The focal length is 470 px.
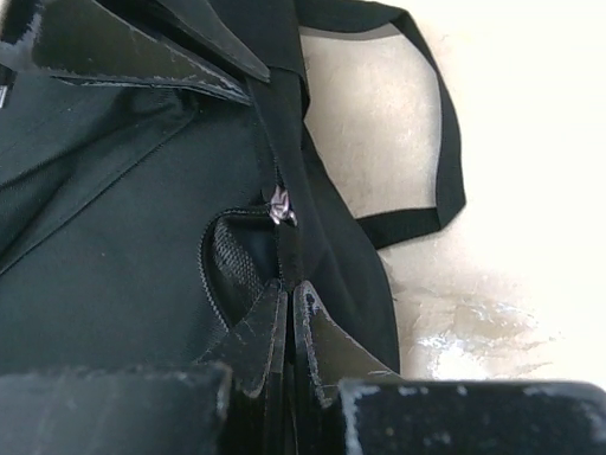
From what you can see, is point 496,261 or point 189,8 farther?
point 496,261

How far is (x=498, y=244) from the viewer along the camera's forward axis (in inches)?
10.57

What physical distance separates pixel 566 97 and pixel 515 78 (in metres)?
0.029

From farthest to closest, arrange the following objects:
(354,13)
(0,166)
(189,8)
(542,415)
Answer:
(354,13)
(0,166)
(189,8)
(542,415)

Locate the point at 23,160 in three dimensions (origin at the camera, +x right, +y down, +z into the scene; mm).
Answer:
(-141, -34, 231)

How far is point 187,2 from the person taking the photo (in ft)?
0.471

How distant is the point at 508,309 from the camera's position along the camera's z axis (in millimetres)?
265

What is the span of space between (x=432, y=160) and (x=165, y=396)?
273mm

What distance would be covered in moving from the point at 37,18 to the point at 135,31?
3.8 cm

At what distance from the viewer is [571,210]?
255 mm

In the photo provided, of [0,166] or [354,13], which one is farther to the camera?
[354,13]

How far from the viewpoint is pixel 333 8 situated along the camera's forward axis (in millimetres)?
309

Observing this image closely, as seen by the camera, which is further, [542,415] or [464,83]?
[464,83]

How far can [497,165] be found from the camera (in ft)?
0.887

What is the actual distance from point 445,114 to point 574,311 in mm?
132

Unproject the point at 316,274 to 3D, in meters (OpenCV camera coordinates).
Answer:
(0.005, 0.017, 0.170)

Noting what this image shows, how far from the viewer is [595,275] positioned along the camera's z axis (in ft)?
0.818

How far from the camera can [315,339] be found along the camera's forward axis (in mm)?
93

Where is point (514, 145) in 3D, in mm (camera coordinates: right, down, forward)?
(121, -47, 267)

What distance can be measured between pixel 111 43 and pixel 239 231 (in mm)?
73

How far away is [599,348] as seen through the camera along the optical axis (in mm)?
248

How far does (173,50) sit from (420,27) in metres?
0.196

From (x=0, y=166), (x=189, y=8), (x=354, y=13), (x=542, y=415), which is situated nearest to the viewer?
(x=542, y=415)
